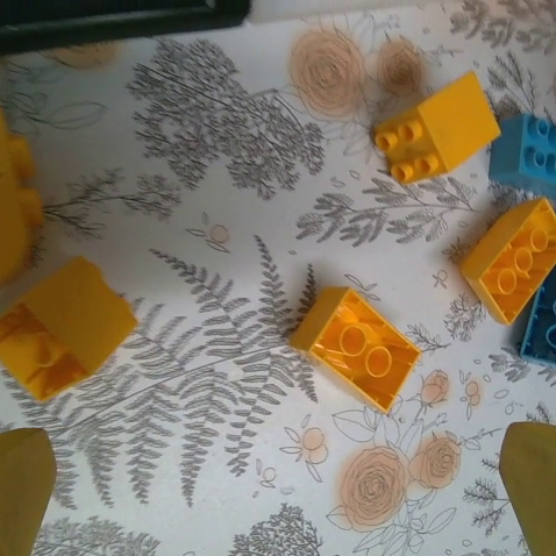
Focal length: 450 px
Q: need to line the fingers up with the orange lego located at x=341, y=332, which way, left or right?
A: right
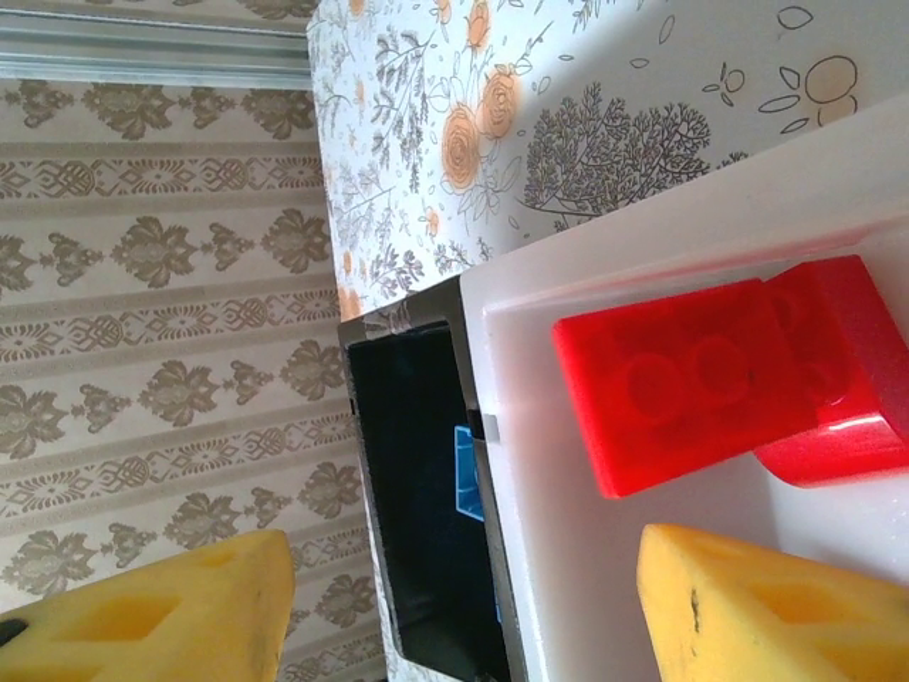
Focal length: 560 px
Q: need to line the fingers up with the red lego located at x=850, y=351, which way, left or right?
A: right
